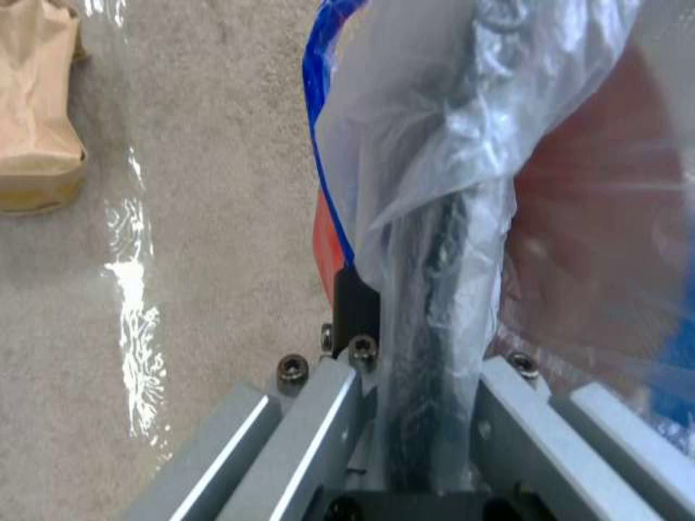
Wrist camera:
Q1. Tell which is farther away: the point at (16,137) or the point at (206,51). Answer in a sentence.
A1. I think the point at (206,51).

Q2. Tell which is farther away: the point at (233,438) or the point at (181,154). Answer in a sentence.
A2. I think the point at (181,154).

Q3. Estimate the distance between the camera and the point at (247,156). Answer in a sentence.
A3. Its depth is about 42.3 centimetres.

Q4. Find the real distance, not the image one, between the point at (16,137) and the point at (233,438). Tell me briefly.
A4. ~35.5 centimetres

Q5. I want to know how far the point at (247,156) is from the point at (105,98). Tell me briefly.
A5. Roughly 15.6 centimetres in a straight line.

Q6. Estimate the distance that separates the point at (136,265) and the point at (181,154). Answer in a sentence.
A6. That's roughly 10.5 centimetres.

